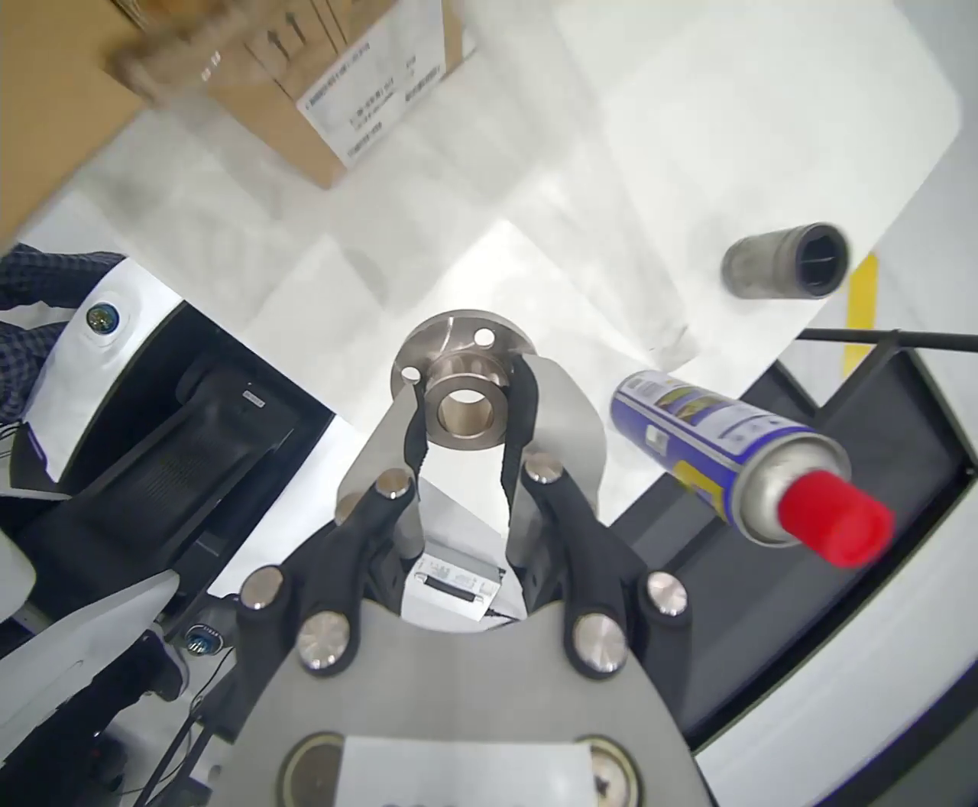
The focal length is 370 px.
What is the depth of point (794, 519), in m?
0.154
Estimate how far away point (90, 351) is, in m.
0.507
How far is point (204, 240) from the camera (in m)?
0.283
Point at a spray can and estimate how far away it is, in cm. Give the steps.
Position in the image: (717, 445)
Edge pixels: (730, 525), (773, 413)
Apparent span = √((773 − 730)² + (525 − 413)²) = 120 px
Physical span ≈ 6.3 cm
Distance from the camera = focal length × physical span ÷ apparent span = 370 × 6.3 ÷ 120 = 19.4 cm
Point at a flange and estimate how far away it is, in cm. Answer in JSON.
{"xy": [462, 364], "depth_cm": 12.8}
